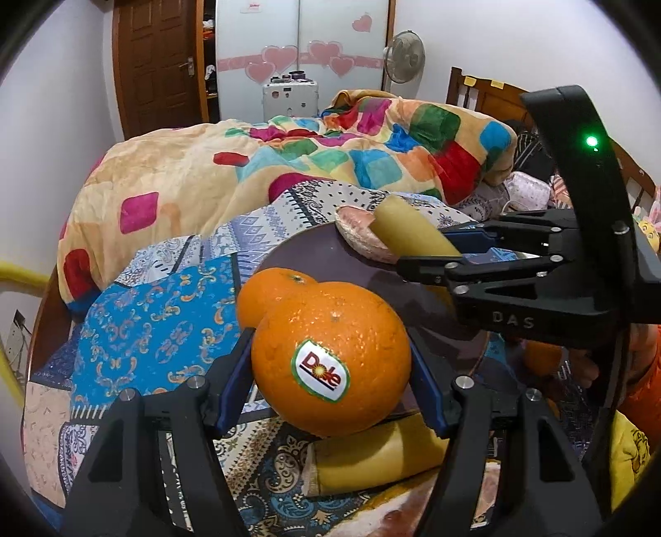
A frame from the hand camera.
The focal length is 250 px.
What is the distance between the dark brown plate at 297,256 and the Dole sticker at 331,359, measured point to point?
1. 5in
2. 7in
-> 2.
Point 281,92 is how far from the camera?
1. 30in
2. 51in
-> 2.
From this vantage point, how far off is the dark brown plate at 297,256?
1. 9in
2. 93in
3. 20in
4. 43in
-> 1.
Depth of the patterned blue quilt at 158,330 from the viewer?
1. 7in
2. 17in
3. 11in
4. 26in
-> 1.
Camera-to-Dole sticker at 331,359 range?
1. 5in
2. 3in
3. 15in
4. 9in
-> 2.
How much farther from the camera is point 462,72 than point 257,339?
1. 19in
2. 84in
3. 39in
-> 3.
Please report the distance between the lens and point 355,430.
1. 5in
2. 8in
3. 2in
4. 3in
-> 4.
